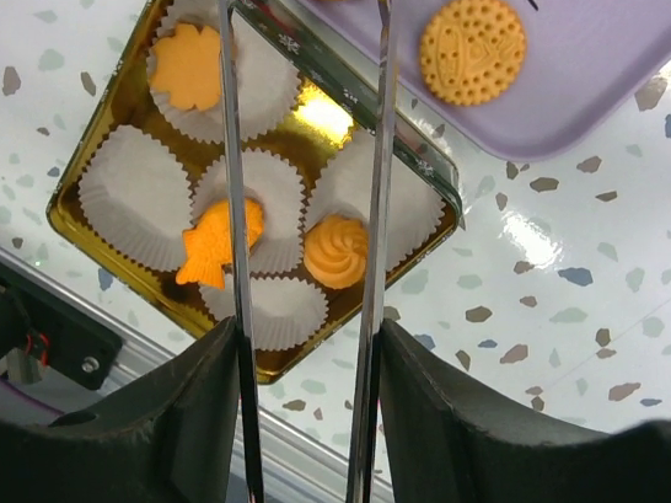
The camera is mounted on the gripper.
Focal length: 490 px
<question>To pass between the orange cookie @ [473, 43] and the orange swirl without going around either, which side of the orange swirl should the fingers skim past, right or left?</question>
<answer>right</answer>
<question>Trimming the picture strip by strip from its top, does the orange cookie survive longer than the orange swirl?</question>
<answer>no</answer>
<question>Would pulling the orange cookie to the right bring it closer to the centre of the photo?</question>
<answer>no</answer>
